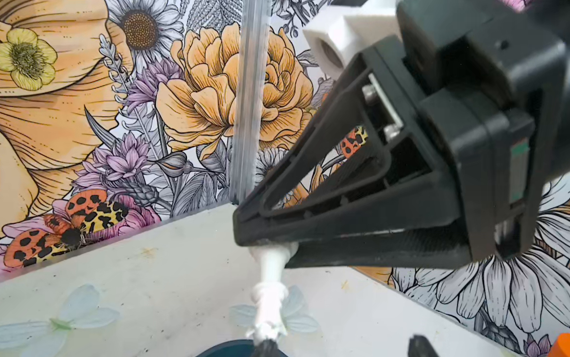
Query: Which is nearer to us in this shot, the surface at (497, 199) or the surface at (366, 323)? Answer in a sentence.
Result: The surface at (497, 199) sits closer.
Query: Taking depth into account, what's the distance between the surface at (9, 206) and the surface at (108, 287), in m? Tell me briefly.
Result: approx 0.159 metres
Query: what depth is the surface at (536, 140) at
(in m) Tell me briefly.
Result: Looks like 0.073 metres.
Query: Which sits closer to the camera, the surface at (9, 206) or the surface at (166, 332), in this frame? Answer in a sentence.
Result: It's the surface at (166, 332).
Query: what is distance between the surface at (497, 199) and the surface at (366, 323)
(in m) Answer in a sentence.
Result: It comes to 0.405 metres.
Query: Distance between the surface at (536, 140) and the surface at (177, 349) please
(in m) Answer in a sentence.
Result: The distance is about 0.413 metres.
